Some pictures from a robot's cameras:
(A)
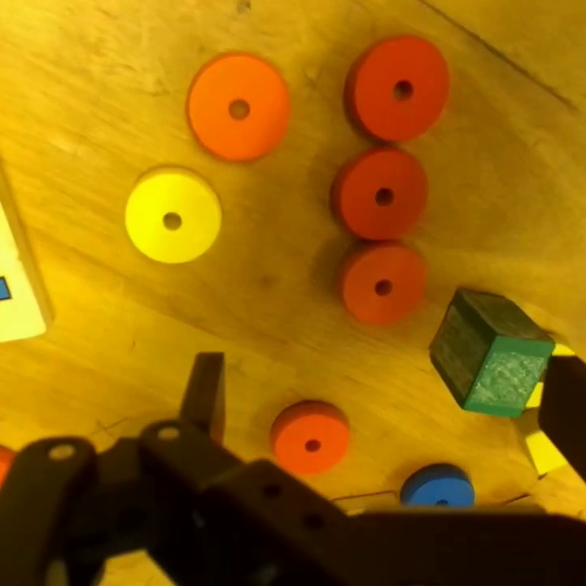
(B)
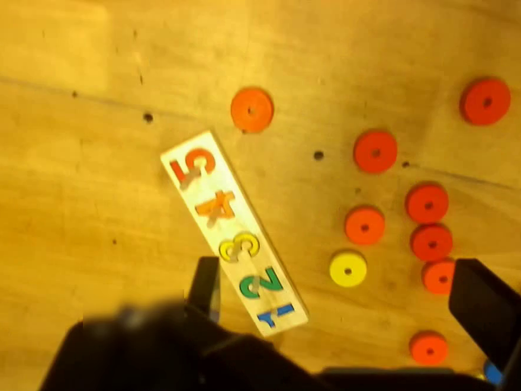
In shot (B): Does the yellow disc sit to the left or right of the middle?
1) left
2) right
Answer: 2
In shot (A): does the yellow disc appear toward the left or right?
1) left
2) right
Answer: 1
